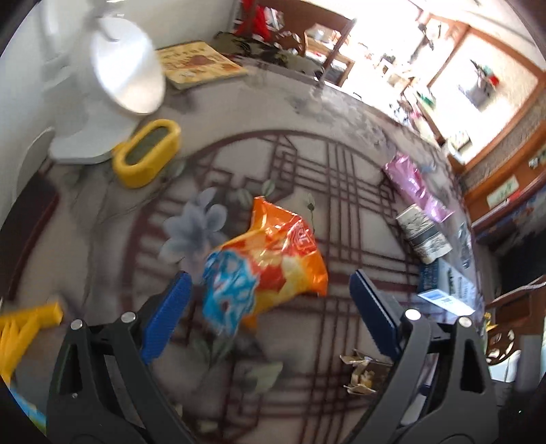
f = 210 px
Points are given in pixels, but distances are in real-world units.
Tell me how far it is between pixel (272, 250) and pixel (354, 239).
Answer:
13.0 cm
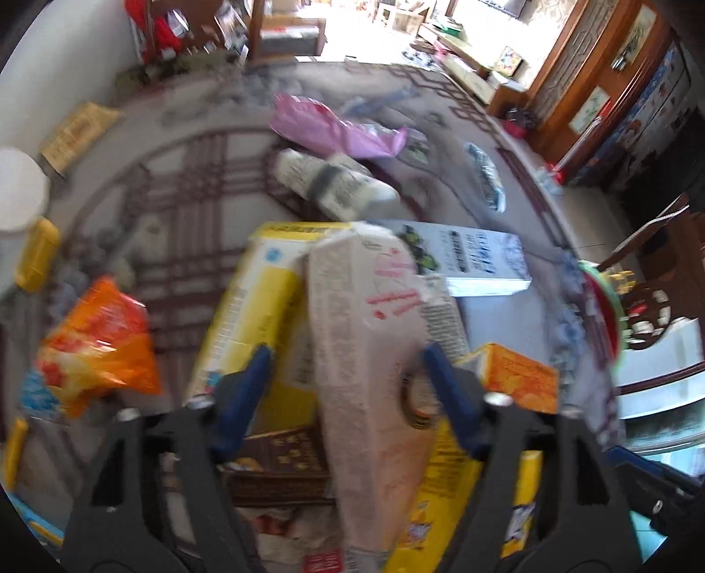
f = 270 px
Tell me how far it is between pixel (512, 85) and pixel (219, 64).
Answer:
250.9 cm
